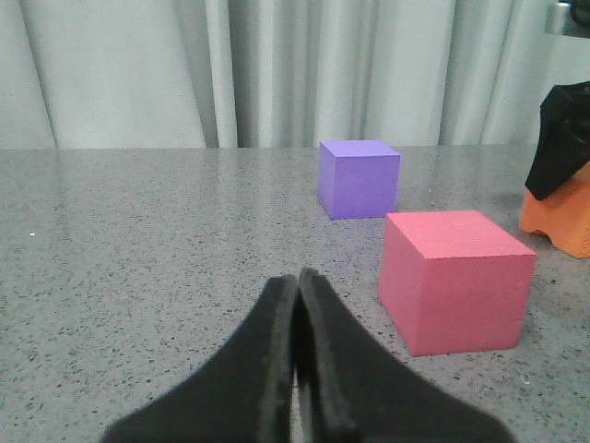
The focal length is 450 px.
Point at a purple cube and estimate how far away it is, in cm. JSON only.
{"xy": [359, 170], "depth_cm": 39.8}
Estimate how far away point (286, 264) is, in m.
0.332
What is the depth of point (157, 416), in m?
0.060
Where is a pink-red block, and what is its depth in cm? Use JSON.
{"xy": [455, 274], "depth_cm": 22.7}
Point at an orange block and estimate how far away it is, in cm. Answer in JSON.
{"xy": [560, 217], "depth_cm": 36.2}
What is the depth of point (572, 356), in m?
0.245
